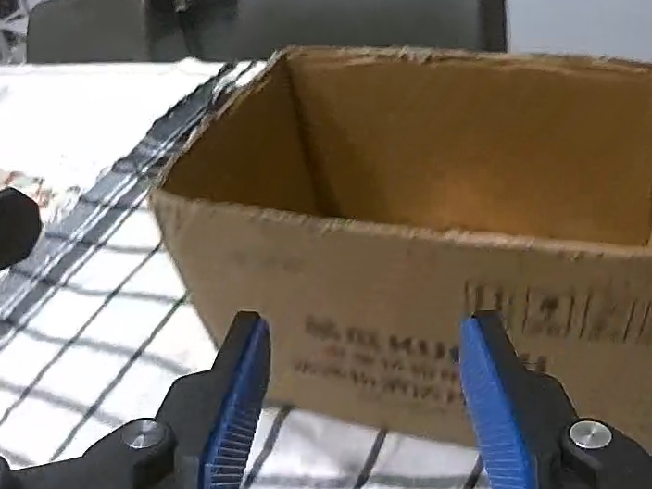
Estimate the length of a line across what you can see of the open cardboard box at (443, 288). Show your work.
Actual size ~ 20.5 cm
Opposite edges: (437, 440), (453, 50)
Size in pixels = sqrt((453 - 437)**2 + (440 - 50)**2) = 390 px
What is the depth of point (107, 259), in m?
0.439
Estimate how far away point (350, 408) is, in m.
0.278
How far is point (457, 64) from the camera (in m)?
0.303
